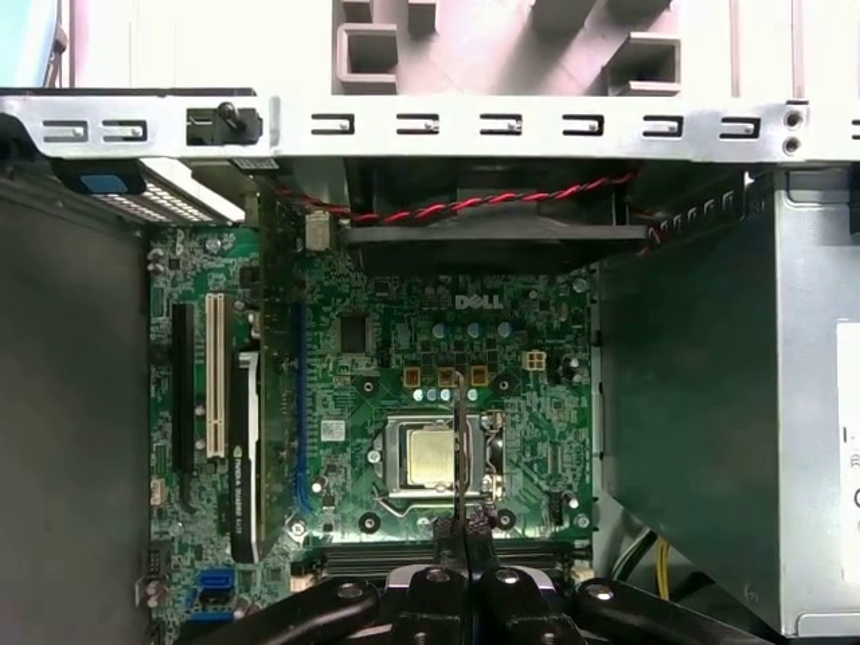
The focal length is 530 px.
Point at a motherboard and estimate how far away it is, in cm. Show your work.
Pixel: (309, 376)
Edges: (151, 422), (590, 422)
Size in the image = 590 - 151 = 439 px
Real size ~ 24.2 cm
Depth = focal length * real size / size in the image = 530 * 24.2 / 439 = 29.2 cm
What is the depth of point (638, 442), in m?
0.259
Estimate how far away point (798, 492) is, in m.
0.157
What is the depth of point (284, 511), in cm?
25.3
